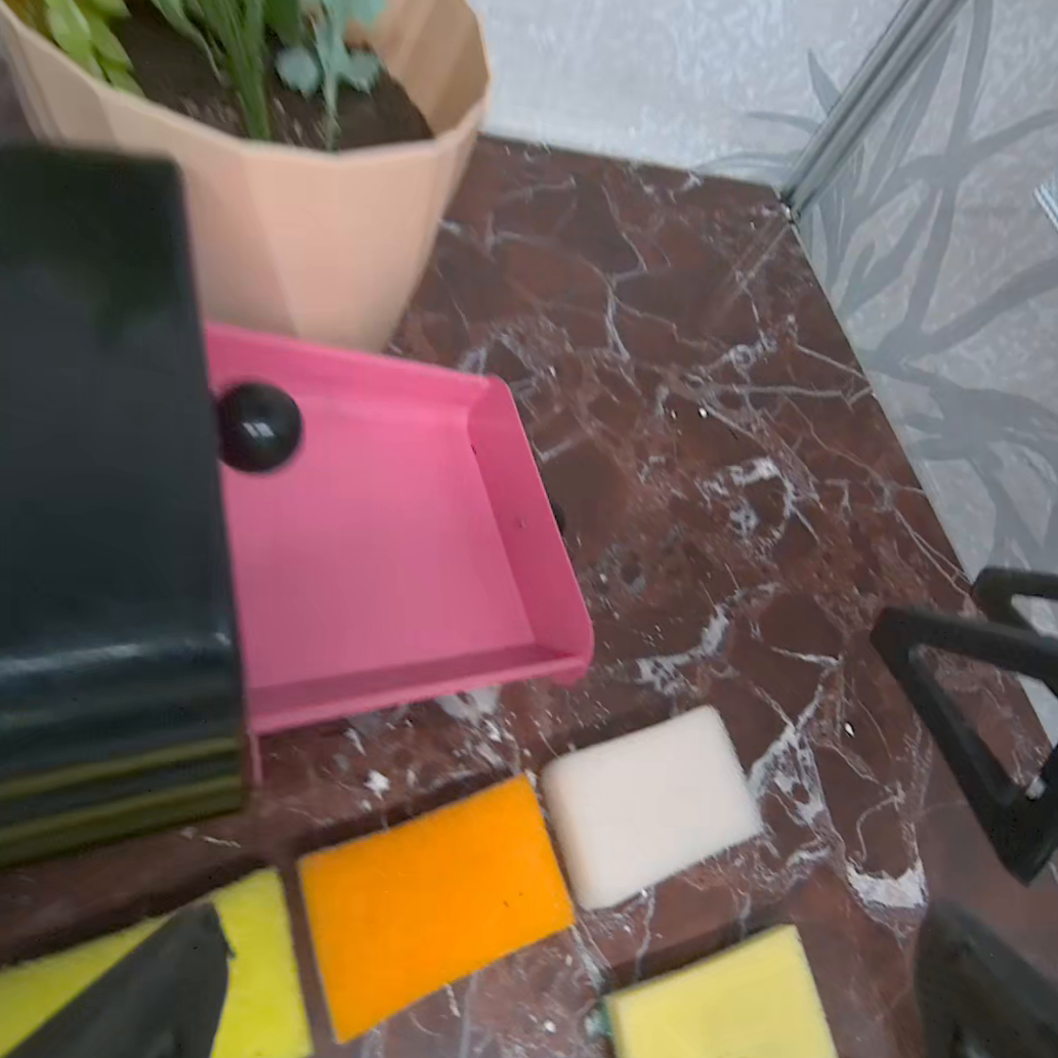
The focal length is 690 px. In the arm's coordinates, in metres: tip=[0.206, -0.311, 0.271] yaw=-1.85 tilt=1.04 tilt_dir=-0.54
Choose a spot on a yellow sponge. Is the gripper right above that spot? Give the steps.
Yellow sponge: pixel (728, 1057)
Where the gripper would land: (333, 962)
Gap right in the picture ~ 0.191 m
Gap up in the picture ~ -0.040 m
Picture right, in the arm's axes = (cos(yaw), sin(yaw)) = (cos(-1.85), sin(-1.85)) = (-0.276, -0.961)
Picture up, in the arm's axes = (-sin(yaw), cos(yaw)) = (0.961, -0.276)
Move = gap right * picture right + gap up * picture up = 0.191 * (-0.276, -0.961) + (-0.040) * (0.961, -0.276) = (-0.091, -0.173) m
Goal = tip + move = (0.206, -0.311) + (-0.091, -0.173) = (0.115, -0.484) m
Distance to move = sqrt((-0.091)**2 + (-0.173)**2) = 0.195 m
Lined up (within 0.02 m)? 0.195 >= 0.02, so no
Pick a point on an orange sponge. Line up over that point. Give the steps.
Orange sponge: pixel (435, 895)
Where the gripper would land: (333, 962)
Gap right in the picture ~ 0.042 m
Gap up in the picture ~ 0.024 m
Picture right, in the arm's axes = (cos(yaw), sin(yaw)) = (cos(-1.85), sin(-1.85)) = (-0.276, -0.961)
Picture up, in the arm's axes = (-sin(yaw), cos(yaw)) = (0.961, -0.276)
Move = gap right * picture right + gap up * picture up = 0.042 * (-0.276, -0.961) + 0.024 * (0.961, -0.276) = (0.011, -0.047) m
Goal = tip + move = (0.206, -0.311) + (0.011, -0.047) = (0.217, -0.358) m
Distance to move = sqrt(0.011**2 + (-0.047)**2) = 0.048 m
Already lined up (within 0.02 m)? 0.048 >= 0.02, so no
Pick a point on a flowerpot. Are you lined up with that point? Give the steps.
Flowerpot: pixel (312, 225)
Where the gripper would land: (333, 962)
Gap right in the picture ~ -0.062 m
Gap up in the picture ~ 0.242 m
Picture right, in the arm's axes = (cos(yaw), sin(yaw)) = (cos(-1.85), sin(-1.85)) = (-0.276, -0.961)
Picture up, in the arm's axes = (-sin(yaw), cos(yaw)) = (0.961, -0.276)
Move = gap right * picture right + gap up * picture up = -0.062 * (-0.276, -0.961) + 0.242 * (0.961, -0.276) = (0.250, -0.007) m
Goal = tip + move = (0.206, -0.311) + (0.250, -0.007) = (0.456, -0.318) m
Distance to move = sqrt(0.250**2 + (-0.007)**2) = 0.250 m
Lined up (within 0.02 m)? 0.250 >= 0.02, so no
